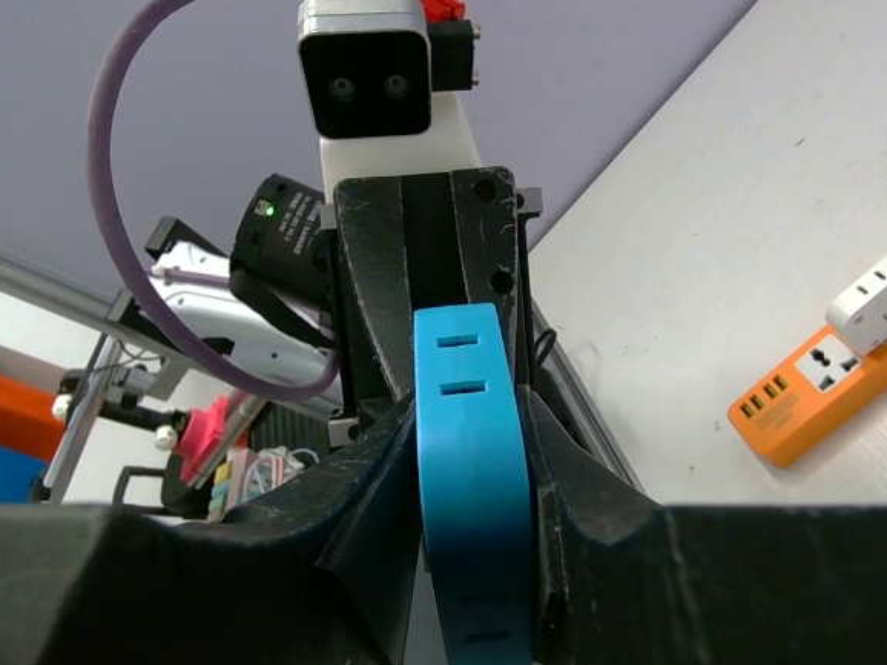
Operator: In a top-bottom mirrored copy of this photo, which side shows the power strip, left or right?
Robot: right
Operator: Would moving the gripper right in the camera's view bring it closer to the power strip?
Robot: yes
